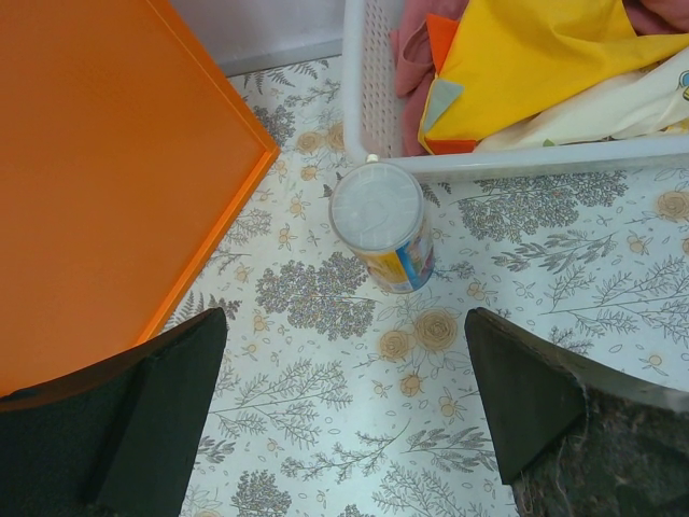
**How far does point <621, 253> lie from the point of view of this shot? (in mm)**
370 mm

**Does point <354, 154> or point <62, 415> sit farther from the camera?**
point <354, 154>

**Point <388, 87> from point <27, 102>, distance? (in mm)**
299 mm

